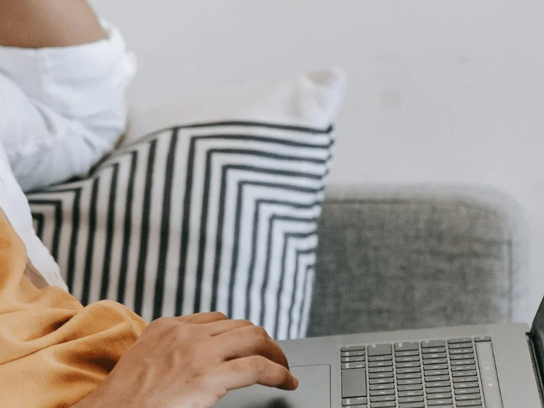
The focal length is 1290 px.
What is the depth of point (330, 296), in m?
1.08
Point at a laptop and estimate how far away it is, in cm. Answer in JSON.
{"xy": [480, 357], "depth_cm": 88.0}
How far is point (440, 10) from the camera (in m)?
1.18
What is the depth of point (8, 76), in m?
1.02
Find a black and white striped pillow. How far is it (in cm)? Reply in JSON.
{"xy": [196, 224], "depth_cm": 98.6}
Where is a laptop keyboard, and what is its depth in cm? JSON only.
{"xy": [419, 383], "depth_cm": 86.1}
